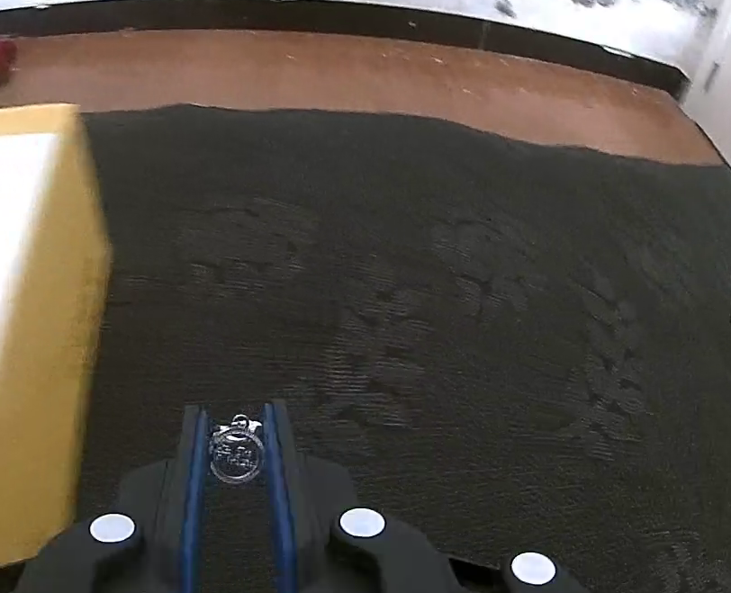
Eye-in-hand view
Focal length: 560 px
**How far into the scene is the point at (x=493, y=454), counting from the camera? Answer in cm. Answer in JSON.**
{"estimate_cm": 27.6}

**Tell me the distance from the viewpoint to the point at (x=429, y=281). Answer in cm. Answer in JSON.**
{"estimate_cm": 34.0}

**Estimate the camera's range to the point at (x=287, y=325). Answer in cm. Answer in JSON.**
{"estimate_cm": 30.1}

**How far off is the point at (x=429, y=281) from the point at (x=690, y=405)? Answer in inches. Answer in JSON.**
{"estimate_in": 7.9}

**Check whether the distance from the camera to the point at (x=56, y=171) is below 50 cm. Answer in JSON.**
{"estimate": true}

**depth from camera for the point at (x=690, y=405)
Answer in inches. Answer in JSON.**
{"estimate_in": 12.6}

